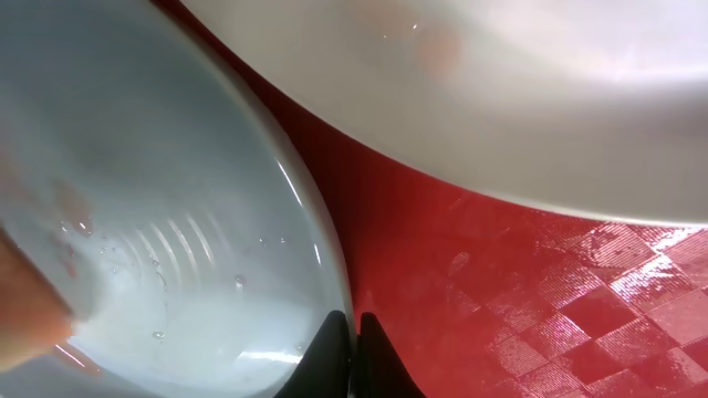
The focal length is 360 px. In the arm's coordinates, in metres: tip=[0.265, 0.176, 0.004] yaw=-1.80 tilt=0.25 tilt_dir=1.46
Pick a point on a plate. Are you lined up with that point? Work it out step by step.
Plate: at (532, 98)
Spot straight below the gripper: (359, 302)
Error right in the picture ≈ 0.032 m
Error up in the picture ≈ 0.061 m
Picture right, in the arm's axes = (cos(yaw), sin(yaw)) = (cos(-1.80), sin(-1.80)) = (-0.227, -0.974)
Picture up, in the arm's axes = (-sin(yaw), cos(yaw)) = (0.974, -0.227)
Move = error right × picture right + error up × picture up = 0.032 × (-0.227, -0.974) + 0.061 × (0.974, -0.227) = (0.052, -0.045) m
Goal = tip + move = (0.265, 0.176) + (0.052, -0.045) = (0.317, 0.131) m
Length of the move = √(0.052² + (-0.045)²) = 0.069 m
Lined up (within 0.02 m)? 0.069 ≥ 0.02, so no
